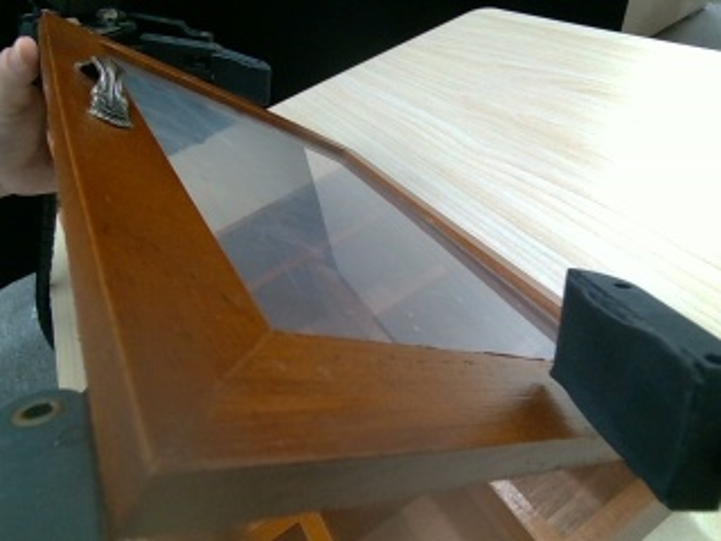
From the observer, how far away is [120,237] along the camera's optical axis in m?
0.074

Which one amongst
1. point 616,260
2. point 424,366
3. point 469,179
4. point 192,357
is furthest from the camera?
point 469,179

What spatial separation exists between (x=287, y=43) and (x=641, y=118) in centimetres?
80.7

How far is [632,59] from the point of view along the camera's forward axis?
0.461 m

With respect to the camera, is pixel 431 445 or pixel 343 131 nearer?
pixel 431 445

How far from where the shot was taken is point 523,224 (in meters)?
0.339

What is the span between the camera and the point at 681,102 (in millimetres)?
395

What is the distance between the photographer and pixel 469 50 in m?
0.561

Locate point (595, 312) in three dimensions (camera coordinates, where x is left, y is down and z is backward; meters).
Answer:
(-0.043, 0.008, -0.090)

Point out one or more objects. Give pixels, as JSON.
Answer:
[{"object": "metal handle", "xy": [107, 93]}]

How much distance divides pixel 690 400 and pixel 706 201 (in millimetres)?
305

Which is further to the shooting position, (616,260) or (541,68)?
(541,68)

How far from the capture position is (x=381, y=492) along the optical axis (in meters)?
0.068

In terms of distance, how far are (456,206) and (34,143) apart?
0.299 m

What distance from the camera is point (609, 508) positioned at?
20.0 centimetres

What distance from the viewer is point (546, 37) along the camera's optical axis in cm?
53.7

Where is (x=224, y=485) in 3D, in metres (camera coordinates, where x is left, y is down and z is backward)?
(0.014, 0.022, -0.050)

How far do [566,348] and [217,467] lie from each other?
0.247ft
